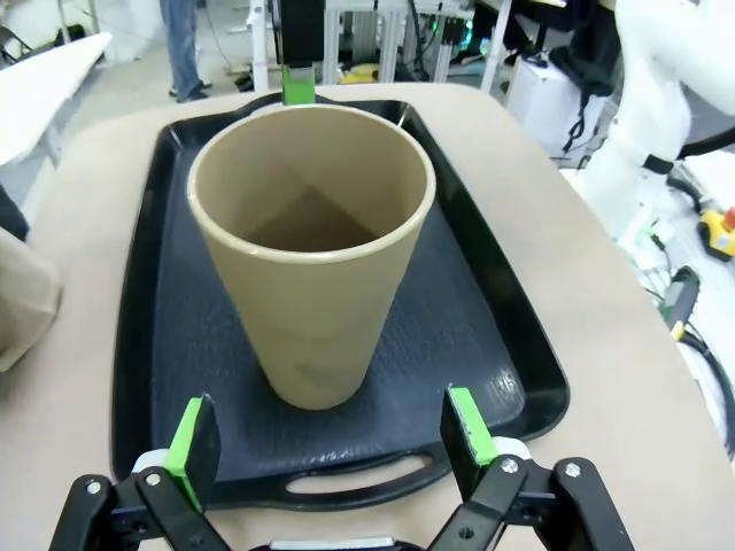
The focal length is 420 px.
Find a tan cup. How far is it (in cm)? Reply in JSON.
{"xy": [312, 195], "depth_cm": 19.9}
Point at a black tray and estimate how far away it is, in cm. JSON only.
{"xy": [463, 327], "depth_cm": 30.0}
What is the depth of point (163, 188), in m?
0.362
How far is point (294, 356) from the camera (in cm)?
17.8
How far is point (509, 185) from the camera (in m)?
0.417
